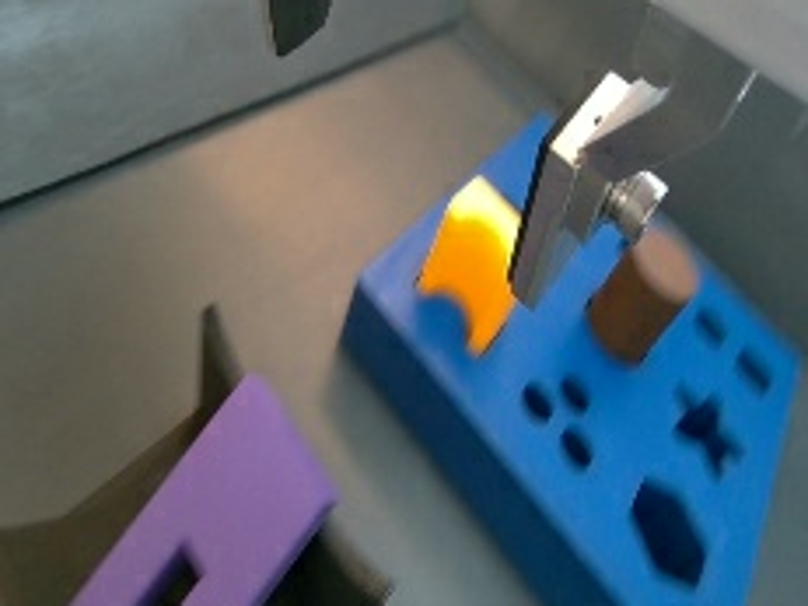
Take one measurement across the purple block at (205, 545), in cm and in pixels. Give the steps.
True size ≈ 5.6 cm
Edge pixels: (151, 503), (268, 593)
Size in the image = sqrt((268 - 151)^2 + (593 - 503)^2) = 148 px
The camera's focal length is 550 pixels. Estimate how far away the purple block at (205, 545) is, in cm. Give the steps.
Depth = focal length * true size / size in the image = 550 * 5.6 / 148 = 20.8 cm
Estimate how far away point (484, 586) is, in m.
0.291
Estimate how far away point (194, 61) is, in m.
0.398
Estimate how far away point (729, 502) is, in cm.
30.1
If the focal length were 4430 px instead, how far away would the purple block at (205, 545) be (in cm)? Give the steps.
Depth = focal length * true size / size in the image = 4430 * 5.6 / 148 = 167.6 cm
